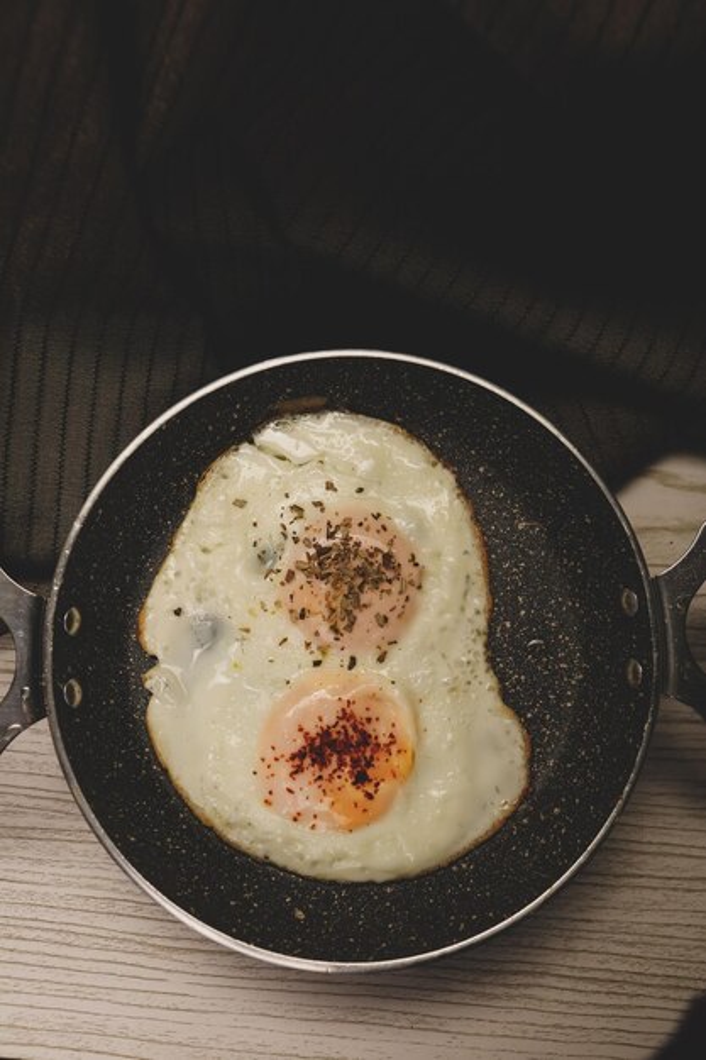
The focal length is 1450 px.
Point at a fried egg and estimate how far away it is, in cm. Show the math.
Pixel: (332, 656)
Opposite edges: (288, 419), (373, 879)
Size in the image = √((373 − 288)² + (879 − 419)²) = 468 px
Actual size ≈ 12.9 cm
Distance = focal length × actual size ÷ size in the image = 1450 × 12.9 ÷ 468 = 40.0 cm
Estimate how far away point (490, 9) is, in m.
0.354
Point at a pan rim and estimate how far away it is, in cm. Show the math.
Pixel: (114, 847)
Opposite edges: (297, 969), (373, 349)
Size in the image = √((373 − 297)² + (969 − 349)²) = 625 px
Actual size ≈ 15.9 cm
Distance = focal length × actual size ÷ size in the image = 1450 × 15.9 ÷ 625 = 36.9 cm
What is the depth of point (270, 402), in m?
0.412
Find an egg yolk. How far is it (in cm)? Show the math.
Pixel: (336, 752)
Opposite edges: (278, 813), (390, 695)
Size in the image = √((390 − 278)² + (813 − 695)²) = 163 px
Actual size ≈ 4.4 cm
Distance = focal length × actual size ÷ size in the image = 1450 × 4.4 ÷ 163 = 39.1 cm
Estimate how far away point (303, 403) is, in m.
0.412
